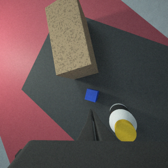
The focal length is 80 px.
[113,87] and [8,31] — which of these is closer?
[113,87]

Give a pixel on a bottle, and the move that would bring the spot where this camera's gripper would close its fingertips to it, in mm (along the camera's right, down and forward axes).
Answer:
(122, 123), offset (47, 15, -17)

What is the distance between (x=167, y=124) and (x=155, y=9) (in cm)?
148.0

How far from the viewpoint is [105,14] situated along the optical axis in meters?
0.252

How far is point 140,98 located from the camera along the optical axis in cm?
21.1

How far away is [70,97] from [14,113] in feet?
0.957

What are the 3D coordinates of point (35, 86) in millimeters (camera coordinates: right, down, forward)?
(-200, 10, 331)

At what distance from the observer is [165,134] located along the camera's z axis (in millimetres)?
192

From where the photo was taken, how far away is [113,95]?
0.765 feet

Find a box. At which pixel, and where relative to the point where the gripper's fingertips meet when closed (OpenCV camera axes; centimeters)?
[70, 39], offset (-4.2, -14.3, 3.5)

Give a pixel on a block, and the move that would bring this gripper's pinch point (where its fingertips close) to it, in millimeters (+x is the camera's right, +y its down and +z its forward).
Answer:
[91,95], offset (9, -15, 79)

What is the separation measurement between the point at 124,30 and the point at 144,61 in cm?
10.5

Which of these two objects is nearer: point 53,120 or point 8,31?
point 53,120

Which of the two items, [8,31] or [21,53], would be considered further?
[8,31]

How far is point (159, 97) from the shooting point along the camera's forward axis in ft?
0.653

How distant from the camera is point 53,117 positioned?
0.295 metres

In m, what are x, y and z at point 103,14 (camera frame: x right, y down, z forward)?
(0.061, -0.220, 0.254)

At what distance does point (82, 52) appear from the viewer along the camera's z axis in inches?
6.56

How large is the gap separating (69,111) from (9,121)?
320 mm

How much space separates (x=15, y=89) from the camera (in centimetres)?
37.0
